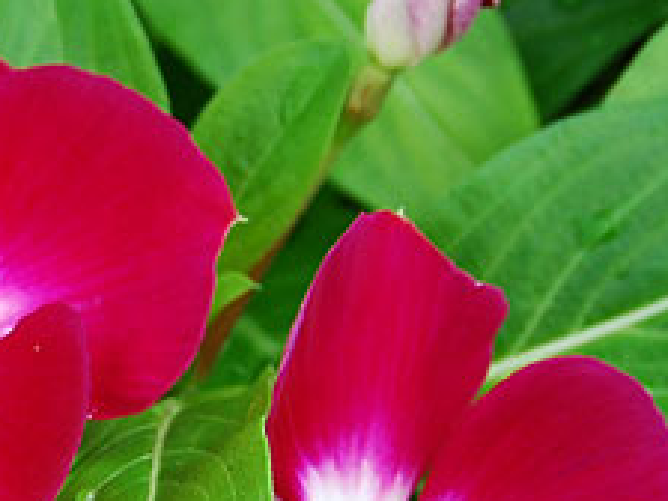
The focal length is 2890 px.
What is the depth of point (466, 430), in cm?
18.4
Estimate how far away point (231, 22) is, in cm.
22.8
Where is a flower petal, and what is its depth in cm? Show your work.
Pixel: (96, 222)
Edge pixels: (16, 73), (180, 374)
Apparent size = sqrt((180 - 16)^2 + (374 - 73)^2) = 343 px
Actual size: about 2.2 cm
Depth = focal length * actual size / apparent size = 2890 * 2.2 / 343 = 18.5 cm
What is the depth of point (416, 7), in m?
0.19
